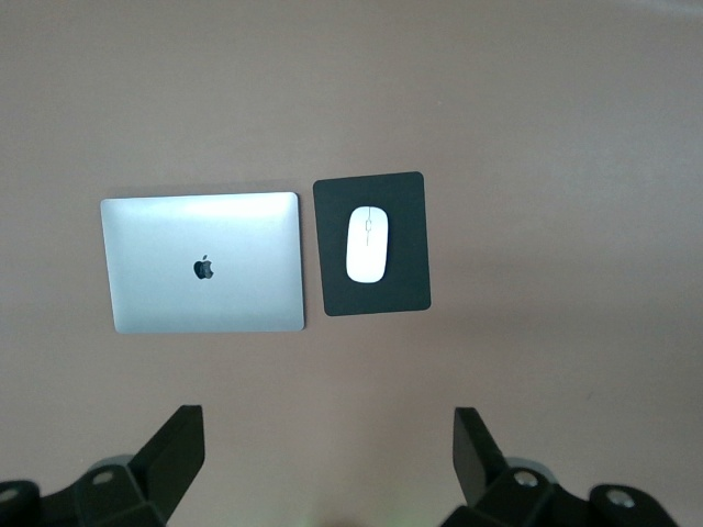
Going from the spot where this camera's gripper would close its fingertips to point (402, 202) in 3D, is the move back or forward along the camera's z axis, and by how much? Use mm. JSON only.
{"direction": "forward", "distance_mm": 467}

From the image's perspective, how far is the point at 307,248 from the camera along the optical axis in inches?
25.48

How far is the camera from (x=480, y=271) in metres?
0.643

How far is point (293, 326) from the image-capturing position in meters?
0.660

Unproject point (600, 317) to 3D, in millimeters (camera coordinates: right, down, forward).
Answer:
(375, 76, 646)

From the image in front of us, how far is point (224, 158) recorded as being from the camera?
2.072 feet

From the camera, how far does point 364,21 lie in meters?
0.597

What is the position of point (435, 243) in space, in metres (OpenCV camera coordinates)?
(0.121, -0.038, 0.639)

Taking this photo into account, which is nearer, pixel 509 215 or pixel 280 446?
pixel 509 215

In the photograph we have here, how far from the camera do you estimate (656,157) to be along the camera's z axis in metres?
0.609

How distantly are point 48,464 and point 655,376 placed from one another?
1.003 m

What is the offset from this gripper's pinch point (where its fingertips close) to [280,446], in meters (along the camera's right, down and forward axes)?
(-0.112, 0.231, 0.533)

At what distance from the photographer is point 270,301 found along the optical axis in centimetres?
65.4

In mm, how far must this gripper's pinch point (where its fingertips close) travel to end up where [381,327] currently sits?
501

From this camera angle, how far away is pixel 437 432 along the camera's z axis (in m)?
0.683

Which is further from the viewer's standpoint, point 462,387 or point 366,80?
point 462,387

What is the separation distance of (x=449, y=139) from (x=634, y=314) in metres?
0.387

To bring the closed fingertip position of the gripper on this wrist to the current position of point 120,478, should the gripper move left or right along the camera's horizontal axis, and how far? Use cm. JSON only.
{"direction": "left", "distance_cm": 4.7}

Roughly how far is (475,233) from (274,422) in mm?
437

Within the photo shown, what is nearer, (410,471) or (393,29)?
(393,29)

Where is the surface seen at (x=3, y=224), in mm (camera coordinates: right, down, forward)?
(-548, -68, 658)

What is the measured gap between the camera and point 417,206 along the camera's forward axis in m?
0.632

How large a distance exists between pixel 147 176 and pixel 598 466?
2.766 feet

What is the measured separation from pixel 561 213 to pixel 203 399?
62.8cm

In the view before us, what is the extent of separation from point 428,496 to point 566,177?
1.807 ft
